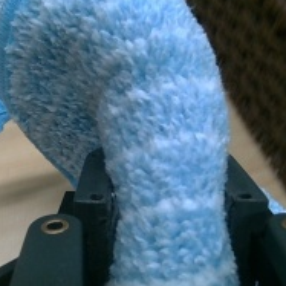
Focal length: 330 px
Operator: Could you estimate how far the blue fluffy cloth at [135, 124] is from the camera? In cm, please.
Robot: The camera is 7.4 centimeters from the blue fluffy cloth at [135, 124].
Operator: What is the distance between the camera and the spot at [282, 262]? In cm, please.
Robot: Depth: 6.4 centimeters.
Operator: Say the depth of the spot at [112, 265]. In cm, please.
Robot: 7.5 centimeters.
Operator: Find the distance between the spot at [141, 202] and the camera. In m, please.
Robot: Roughly 0.073 meters.
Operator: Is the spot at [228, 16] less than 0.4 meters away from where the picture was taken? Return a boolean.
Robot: True
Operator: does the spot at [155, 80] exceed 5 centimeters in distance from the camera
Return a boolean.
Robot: True
